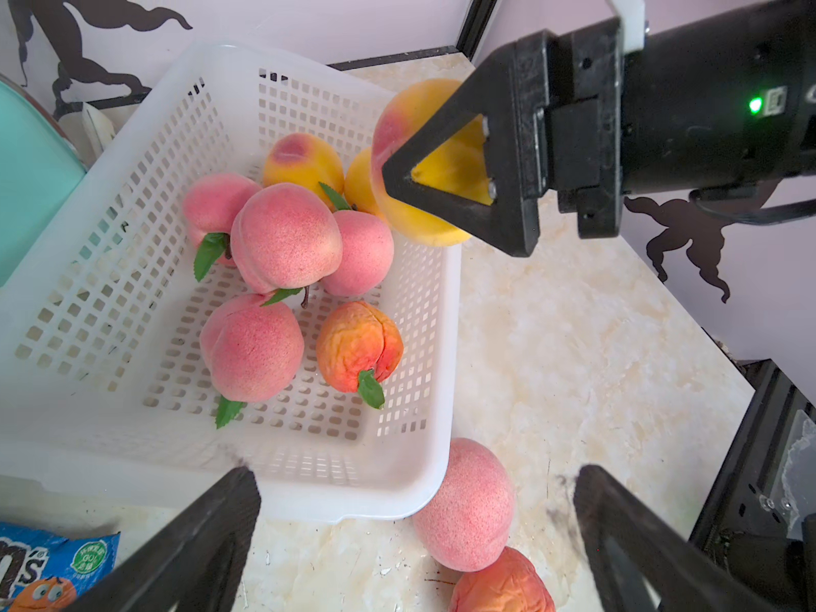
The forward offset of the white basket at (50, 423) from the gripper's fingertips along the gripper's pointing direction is 70 millimetres.
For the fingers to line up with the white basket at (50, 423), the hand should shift 191 millimetres left.
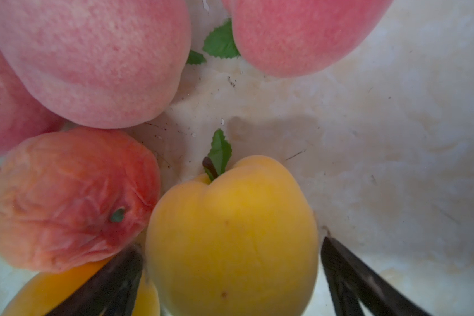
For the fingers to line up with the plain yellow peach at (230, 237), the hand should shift 1 millimetre left.
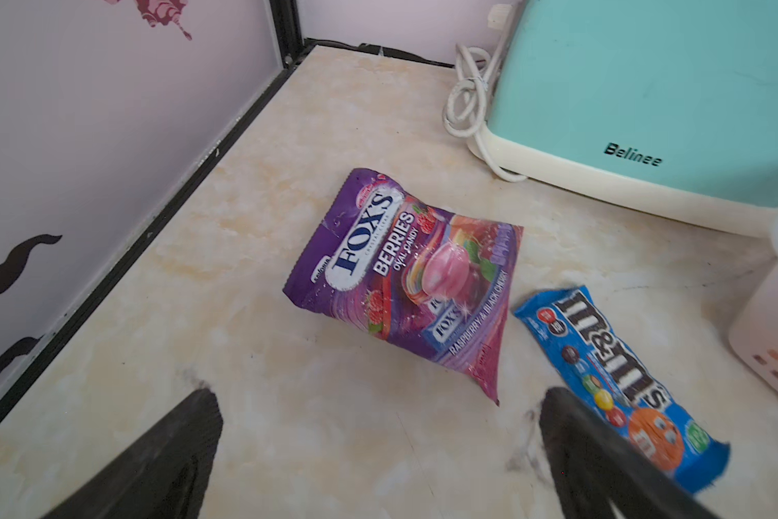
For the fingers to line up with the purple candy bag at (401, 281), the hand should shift 19 millimetres right.
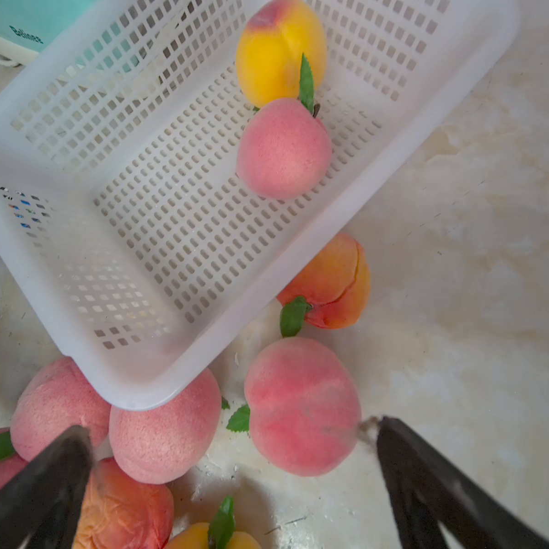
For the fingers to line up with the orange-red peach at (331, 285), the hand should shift 66 millimetres right.
